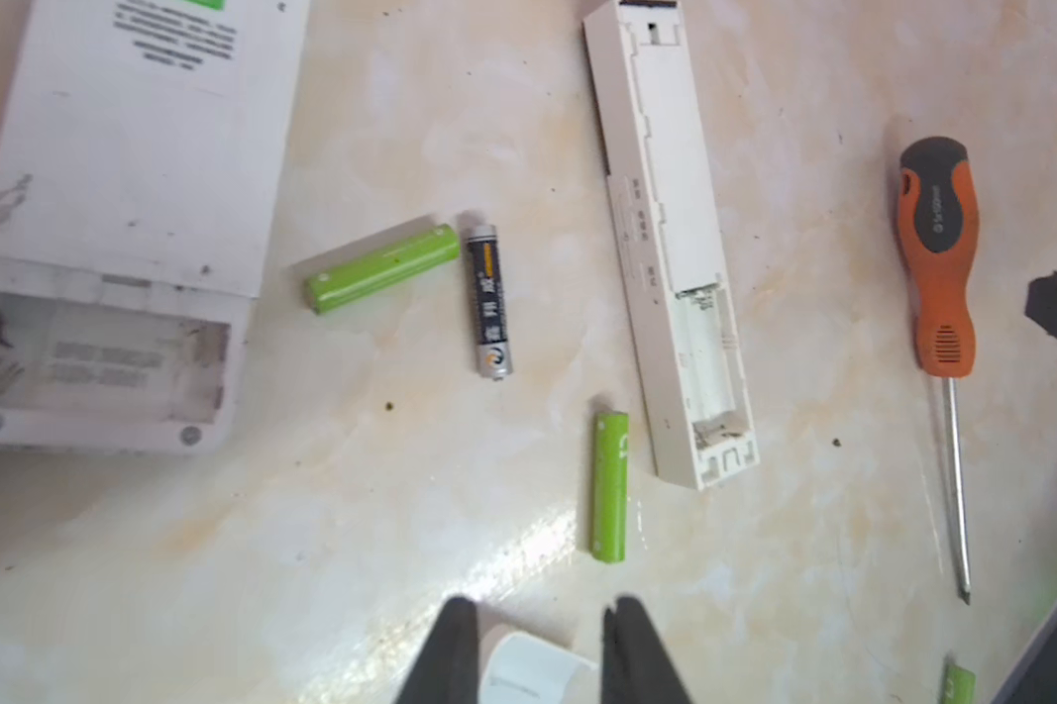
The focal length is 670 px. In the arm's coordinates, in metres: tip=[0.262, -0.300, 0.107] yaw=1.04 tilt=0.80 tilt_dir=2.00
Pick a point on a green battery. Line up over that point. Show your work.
Green battery: pixel (375, 271)
Going straight down, the gripper lands at: (346, 517)
Offset right in the image ≈ 0.004 m
Offset up in the image ≈ 0.061 m
Image right, in the arm's axes = (cos(yaw), sin(yaw)) = (cos(1.04), sin(1.04)) = (0.506, 0.862)
Image up, in the arm's axes = (-sin(yaw), cos(yaw)) = (-0.862, 0.506)
Move = offset right · image right + offset up · image up = 0.004 · (0.506, 0.862) + 0.061 · (-0.862, 0.506) = (-0.051, 0.034) m
Goal = tip + move = (0.262, -0.300) + (-0.051, 0.034) = (0.211, -0.266) m
Distance to move = √((-0.051)² + 0.034²) = 0.061 m
Lined up before moving (within 0.02 m)? 0.061 ≥ 0.02, so no
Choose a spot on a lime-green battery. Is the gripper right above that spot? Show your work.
Lime-green battery: pixel (956, 692)
Going straight down, the gripper lands at: (346, 517)
Offset right in the image ≈ 0.273 m
Offset up in the image ≈ -0.097 m
Image right, in the arm's axes = (cos(yaw), sin(yaw)) = (cos(1.04), sin(1.04)) = (0.506, 0.862)
Image up, in the arm's axes = (-sin(yaw), cos(yaw)) = (-0.862, 0.506)
Move = offset right · image right + offset up · image up = 0.273 · (0.506, 0.862) + (-0.097) · (-0.862, 0.506) = (0.222, 0.186) m
Goal = tip + move = (0.262, -0.300) + (0.222, 0.186) = (0.484, -0.114) m
Distance to move = √(0.222² + 0.186²) = 0.290 m
Lined up (within 0.02 m)? 0.290 ≥ 0.02, so no
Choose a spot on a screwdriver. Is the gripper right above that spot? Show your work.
Screwdriver: pixel (936, 222)
Going straight down, the gripper lands at: (346, 517)
Offset right in the image ≈ 0.253 m
Offset up in the image ≈ 0.096 m
Image right, in the arm's axes = (cos(yaw), sin(yaw)) = (cos(1.04), sin(1.04)) = (0.506, 0.862)
Image up, in the arm's axes = (-sin(yaw), cos(yaw)) = (-0.862, 0.506)
Move = offset right · image right + offset up · image up = 0.253 · (0.506, 0.862) + 0.096 · (-0.862, 0.506) = (0.045, 0.267) m
Goal = tip + move = (0.262, -0.300) + (0.045, 0.267) = (0.307, -0.033) m
Distance to move = √(0.045² + 0.267²) = 0.271 m
Lined up (within 0.02 m)? 0.271 ≥ 0.02, so no
